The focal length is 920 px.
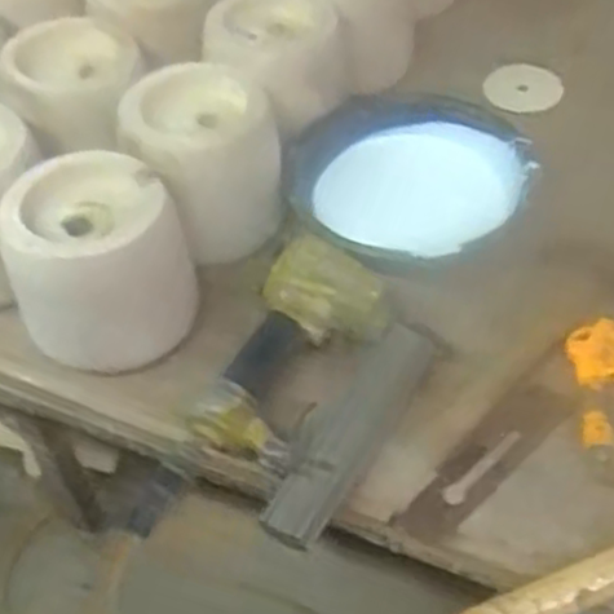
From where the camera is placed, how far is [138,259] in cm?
68.9

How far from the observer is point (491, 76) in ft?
3.096

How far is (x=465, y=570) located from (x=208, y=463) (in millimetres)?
215

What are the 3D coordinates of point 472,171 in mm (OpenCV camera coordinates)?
(152, -124, 841)

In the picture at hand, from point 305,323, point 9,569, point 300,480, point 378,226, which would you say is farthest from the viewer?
point 9,569

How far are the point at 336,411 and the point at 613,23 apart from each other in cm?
56.3

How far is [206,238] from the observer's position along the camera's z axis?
0.781 meters

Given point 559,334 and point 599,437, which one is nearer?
point 599,437

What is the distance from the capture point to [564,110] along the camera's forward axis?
97.8 cm

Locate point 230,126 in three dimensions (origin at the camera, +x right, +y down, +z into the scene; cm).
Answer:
(-6.2, -14.9, 77.9)

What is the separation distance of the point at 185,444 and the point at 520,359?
0.275 m

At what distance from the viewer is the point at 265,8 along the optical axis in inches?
34.75

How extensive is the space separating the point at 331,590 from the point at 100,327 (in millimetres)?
702

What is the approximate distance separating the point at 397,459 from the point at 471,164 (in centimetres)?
30.8

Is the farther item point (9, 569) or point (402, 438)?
point (9, 569)

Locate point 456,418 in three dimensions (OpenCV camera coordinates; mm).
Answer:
(116, 86, 702)

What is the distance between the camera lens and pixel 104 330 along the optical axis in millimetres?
698

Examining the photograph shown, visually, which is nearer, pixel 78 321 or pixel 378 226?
pixel 78 321

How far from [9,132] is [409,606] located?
0.810m

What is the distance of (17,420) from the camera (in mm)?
1213

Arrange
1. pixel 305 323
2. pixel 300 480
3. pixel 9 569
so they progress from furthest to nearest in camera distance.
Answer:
1. pixel 9 569
2. pixel 305 323
3. pixel 300 480

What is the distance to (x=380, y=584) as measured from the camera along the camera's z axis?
1258 mm

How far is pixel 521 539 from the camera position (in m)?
0.631
